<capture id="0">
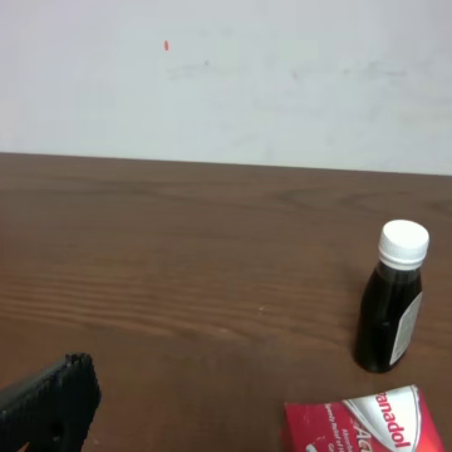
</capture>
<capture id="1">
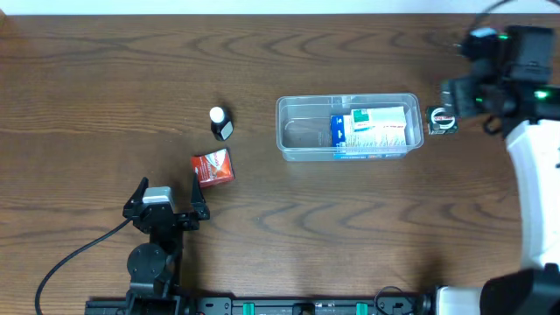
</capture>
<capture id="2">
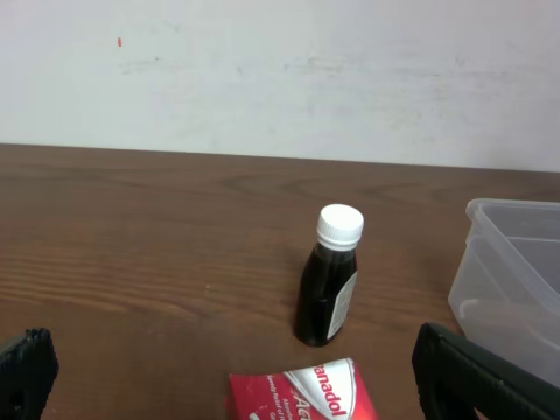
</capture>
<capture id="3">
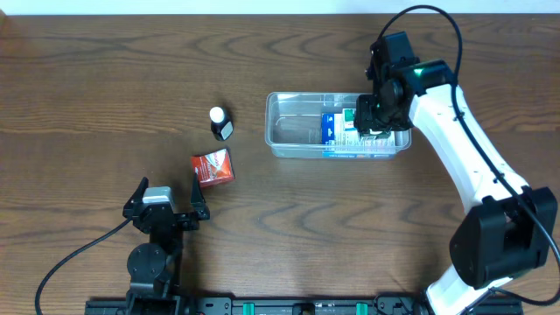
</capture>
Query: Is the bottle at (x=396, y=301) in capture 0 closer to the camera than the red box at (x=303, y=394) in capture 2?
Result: no
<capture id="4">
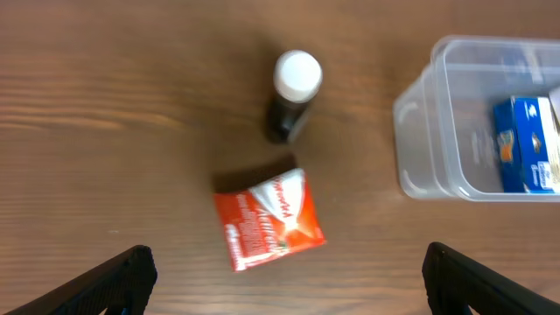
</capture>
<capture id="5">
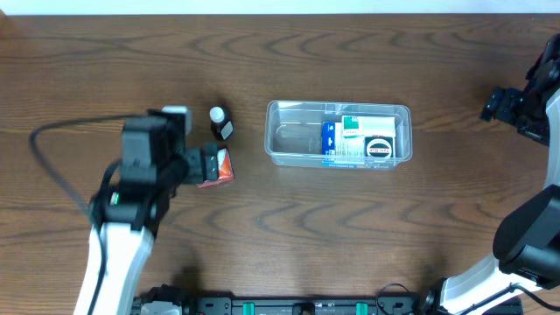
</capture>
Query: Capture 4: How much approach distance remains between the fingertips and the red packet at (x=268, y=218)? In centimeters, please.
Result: 12.6
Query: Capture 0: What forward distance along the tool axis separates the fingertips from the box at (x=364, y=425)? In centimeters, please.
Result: 8.5
